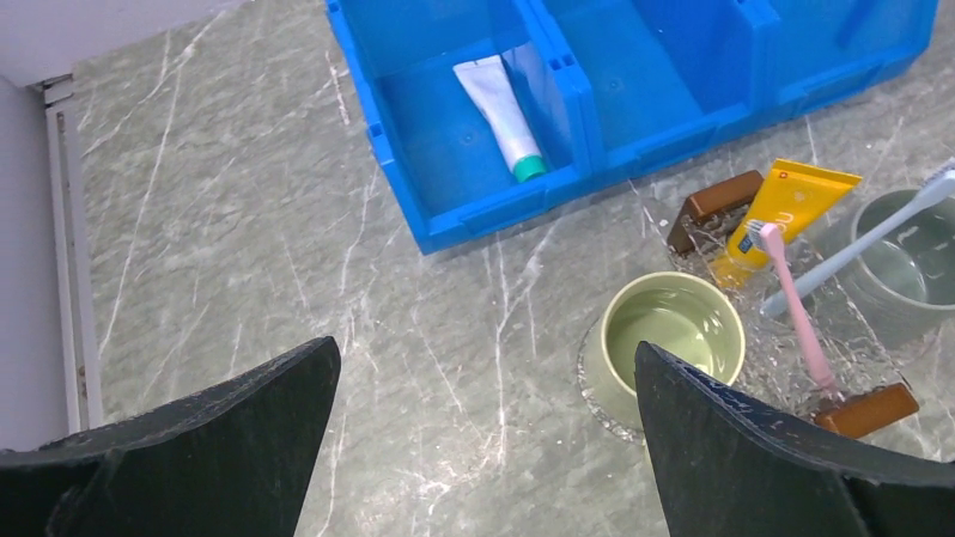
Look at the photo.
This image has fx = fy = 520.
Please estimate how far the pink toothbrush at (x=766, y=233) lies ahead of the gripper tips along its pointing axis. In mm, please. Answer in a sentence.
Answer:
The fingertips would come level with the pink toothbrush at (x=766, y=233) after a forward move of 119 mm.
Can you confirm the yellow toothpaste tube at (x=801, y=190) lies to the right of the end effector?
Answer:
Yes.
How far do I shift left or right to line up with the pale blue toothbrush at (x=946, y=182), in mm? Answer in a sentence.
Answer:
In the left-right direction, the pale blue toothbrush at (x=946, y=182) is displaced from the claw by 216 mm to the right.
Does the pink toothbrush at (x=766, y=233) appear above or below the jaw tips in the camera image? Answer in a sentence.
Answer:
In the camera image, the pink toothbrush at (x=766, y=233) is above the jaw tips.
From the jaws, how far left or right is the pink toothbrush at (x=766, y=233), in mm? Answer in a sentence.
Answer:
In the left-right direction, the pink toothbrush at (x=766, y=233) is displaced from the claw by 145 mm to the right.
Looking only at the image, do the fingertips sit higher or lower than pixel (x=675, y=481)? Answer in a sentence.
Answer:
In the image, the fingertips appear higher than pixel (x=675, y=481).
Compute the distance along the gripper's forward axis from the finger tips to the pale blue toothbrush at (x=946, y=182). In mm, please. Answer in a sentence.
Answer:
In the gripper's forward direction, the gap from the tips to the pale blue toothbrush at (x=946, y=182) measures 117 mm.
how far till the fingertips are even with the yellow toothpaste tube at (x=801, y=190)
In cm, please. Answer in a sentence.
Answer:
Along the gripper's pointing direction, the yellow toothpaste tube at (x=801, y=190) lies ahead of the fingertips by 15.3 cm.
